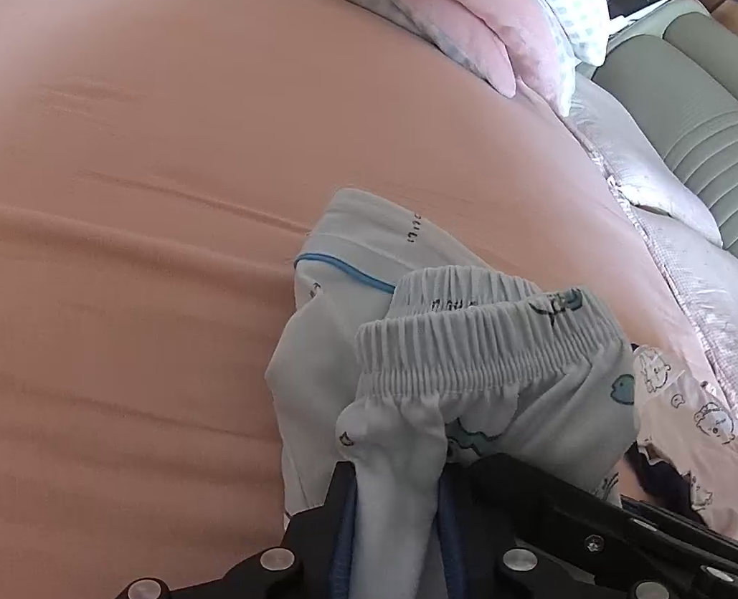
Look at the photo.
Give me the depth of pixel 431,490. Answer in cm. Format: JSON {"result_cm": 9.2}
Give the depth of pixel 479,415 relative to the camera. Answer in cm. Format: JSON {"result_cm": 9.5}
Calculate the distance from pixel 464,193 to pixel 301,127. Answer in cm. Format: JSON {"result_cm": 12.5}
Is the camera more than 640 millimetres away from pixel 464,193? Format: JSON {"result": false}
